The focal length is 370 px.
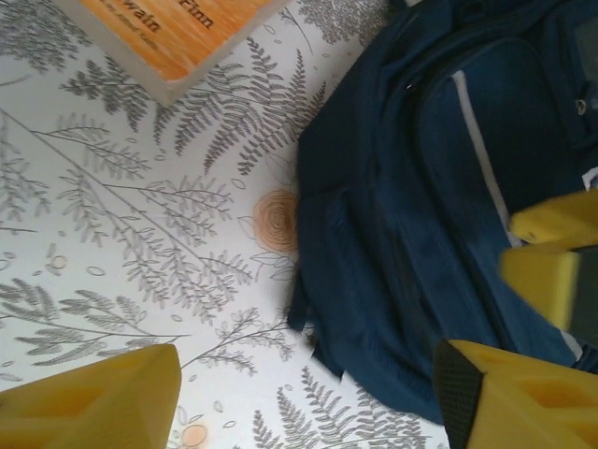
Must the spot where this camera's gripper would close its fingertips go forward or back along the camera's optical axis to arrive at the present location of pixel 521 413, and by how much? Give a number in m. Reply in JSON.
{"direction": "back", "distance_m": 0.035}

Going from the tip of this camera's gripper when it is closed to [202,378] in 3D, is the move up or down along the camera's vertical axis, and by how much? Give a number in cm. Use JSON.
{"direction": "down", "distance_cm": 5.0}

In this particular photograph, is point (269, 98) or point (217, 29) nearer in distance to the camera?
point (217, 29)

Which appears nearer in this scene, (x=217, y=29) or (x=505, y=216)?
(x=217, y=29)

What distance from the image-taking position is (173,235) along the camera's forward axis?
0.659 feet

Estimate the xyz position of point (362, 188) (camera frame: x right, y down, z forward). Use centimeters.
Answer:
(3.2, -1.9, 19.3)

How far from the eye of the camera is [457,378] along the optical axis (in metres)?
0.081

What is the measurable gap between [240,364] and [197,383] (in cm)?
2.5

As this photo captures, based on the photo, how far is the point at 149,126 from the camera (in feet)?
0.662

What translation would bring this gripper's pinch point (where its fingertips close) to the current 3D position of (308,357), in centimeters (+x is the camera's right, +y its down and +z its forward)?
(0.2, 4.9, 13.4)

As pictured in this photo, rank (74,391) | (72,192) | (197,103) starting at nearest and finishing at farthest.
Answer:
(74,391) → (72,192) → (197,103)

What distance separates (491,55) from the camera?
0.244 meters

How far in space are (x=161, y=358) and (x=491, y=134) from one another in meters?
0.242

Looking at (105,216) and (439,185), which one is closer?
(105,216)

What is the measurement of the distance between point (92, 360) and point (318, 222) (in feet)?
0.433

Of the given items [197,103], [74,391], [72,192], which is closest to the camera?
[74,391]

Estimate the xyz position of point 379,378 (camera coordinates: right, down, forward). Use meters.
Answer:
(0.044, 0.087, 0.206)

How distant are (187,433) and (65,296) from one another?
0.310 feet

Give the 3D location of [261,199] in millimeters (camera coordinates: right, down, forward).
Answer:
(-25, -16, 226)

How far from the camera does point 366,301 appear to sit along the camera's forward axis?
19.4 cm

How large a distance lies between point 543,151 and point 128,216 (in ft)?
0.903

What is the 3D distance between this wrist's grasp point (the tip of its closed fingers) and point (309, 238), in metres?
0.111

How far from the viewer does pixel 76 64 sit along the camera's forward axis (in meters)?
0.189

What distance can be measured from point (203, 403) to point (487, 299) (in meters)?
0.178

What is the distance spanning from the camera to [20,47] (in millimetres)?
179

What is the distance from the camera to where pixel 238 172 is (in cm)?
22.2

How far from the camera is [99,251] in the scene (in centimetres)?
18.4
